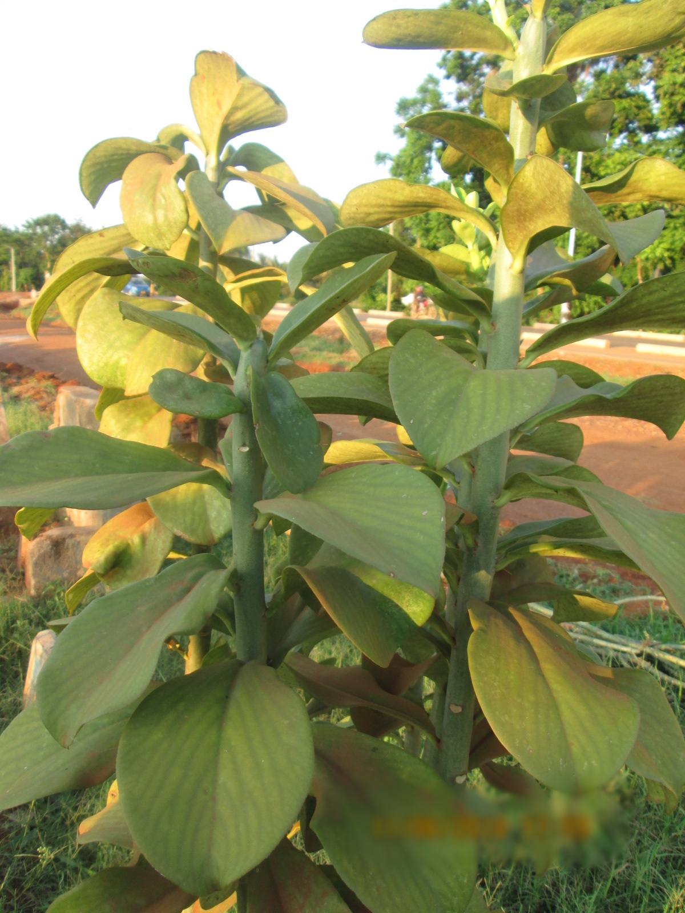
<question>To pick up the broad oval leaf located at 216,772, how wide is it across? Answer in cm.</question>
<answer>roughly 11.3 centimeters</answer>
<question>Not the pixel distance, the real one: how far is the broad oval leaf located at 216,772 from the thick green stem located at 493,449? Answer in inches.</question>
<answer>roughly 11.4 inches</answer>
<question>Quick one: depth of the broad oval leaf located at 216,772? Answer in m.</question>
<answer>roughly 0.572 meters</answer>
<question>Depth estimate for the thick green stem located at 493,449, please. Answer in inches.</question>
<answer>roughly 26.9 inches</answer>
